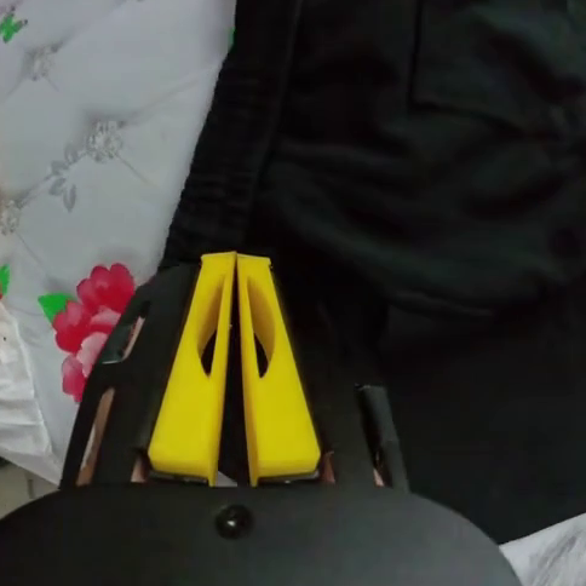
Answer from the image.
**Which of these is closer to the viewer: pixel (34, 309) or pixel (283, 465)?**
pixel (283, 465)

**Quick one: depth of pixel (172, 59)? Measure in mm. A rough figure will do. Leave out the unit.**
175

**Distance from camera: which is greater, pixel (327, 86) or pixel (373, 539)?**
pixel (327, 86)

**So is pixel (42, 22) further from the camera than 90 millimeters, would you say? Answer yes or no.**
Yes.

**Can you tell how far pixel (167, 68) is from the camera? Measure in mm. A rough figure will do. Leave out the unit.**
176

**how far is pixel (167, 68) from pixel (172, 59) in real life
Measure in mm. A rough figure will do. Leave out the unit.**
7

**Work out how far pixel (42, 22) is from pixel (34, 309). Measure in mm. A rough figure will do. Leave out the unit.**
237

